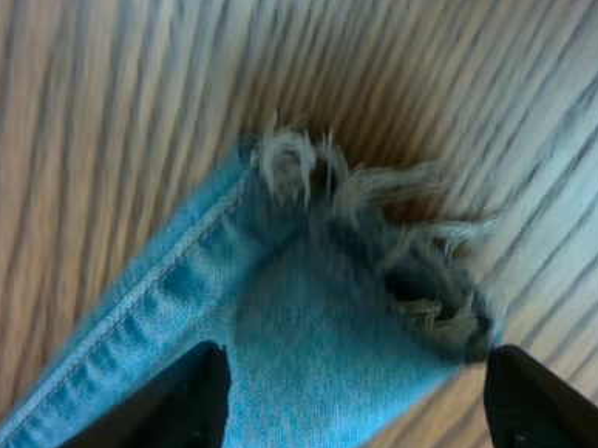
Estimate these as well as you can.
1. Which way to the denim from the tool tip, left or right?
left
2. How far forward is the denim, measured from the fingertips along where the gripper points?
0.021 m
